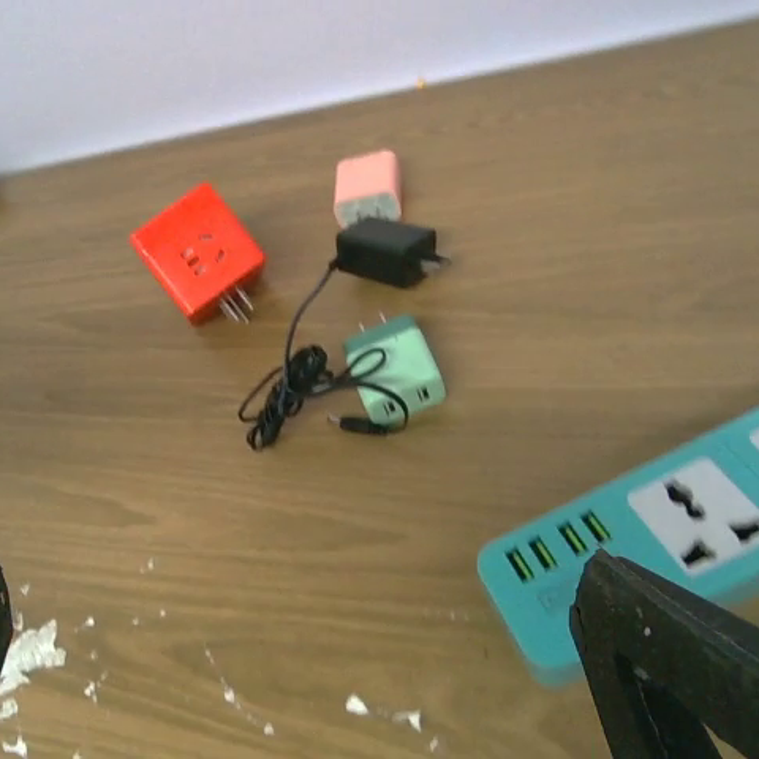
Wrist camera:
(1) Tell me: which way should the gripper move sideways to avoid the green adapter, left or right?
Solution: left
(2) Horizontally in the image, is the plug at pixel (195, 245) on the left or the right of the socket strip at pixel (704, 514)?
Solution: left
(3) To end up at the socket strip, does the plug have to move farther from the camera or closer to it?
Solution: closer
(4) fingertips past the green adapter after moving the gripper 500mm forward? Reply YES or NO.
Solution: YES
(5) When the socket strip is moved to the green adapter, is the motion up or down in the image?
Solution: up
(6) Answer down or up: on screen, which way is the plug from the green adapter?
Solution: up
